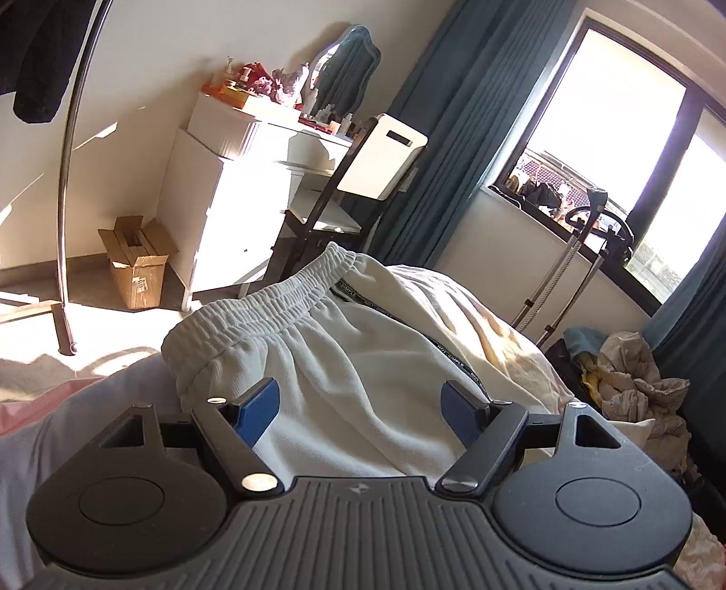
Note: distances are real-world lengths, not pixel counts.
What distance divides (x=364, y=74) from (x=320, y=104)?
0.887ft

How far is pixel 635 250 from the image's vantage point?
138.5 centimetres

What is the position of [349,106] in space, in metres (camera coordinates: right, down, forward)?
(-0.051, -0.969, 1.483)

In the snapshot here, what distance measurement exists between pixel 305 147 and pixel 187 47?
0.585 m

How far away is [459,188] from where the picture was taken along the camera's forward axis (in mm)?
1668

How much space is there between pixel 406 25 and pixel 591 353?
1854 mm

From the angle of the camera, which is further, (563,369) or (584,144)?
(584,144)

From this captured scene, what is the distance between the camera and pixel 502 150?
1573 mm

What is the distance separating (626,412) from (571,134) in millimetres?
1495

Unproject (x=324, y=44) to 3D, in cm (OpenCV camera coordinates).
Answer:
(-15.3, -111.9, 115.6)

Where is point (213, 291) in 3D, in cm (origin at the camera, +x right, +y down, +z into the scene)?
(-60.3, -4.7, 131.4)

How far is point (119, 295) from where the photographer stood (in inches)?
39.52

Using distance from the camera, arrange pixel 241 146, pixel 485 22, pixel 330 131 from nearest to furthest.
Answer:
pixel 241 146 < pixel 330 131 < pixel 485 22

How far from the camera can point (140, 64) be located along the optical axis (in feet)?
2.363

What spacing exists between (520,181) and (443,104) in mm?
635

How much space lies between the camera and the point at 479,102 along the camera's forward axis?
1.505 m

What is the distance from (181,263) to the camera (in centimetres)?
107.3

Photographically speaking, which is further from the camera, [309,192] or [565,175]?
[565,175]

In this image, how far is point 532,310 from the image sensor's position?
1469mm

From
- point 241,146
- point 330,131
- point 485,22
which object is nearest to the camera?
point 241,146

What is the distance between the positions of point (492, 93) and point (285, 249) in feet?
4.469

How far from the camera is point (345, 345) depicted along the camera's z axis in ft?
1.152

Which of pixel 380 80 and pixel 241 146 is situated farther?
pixel 380 80
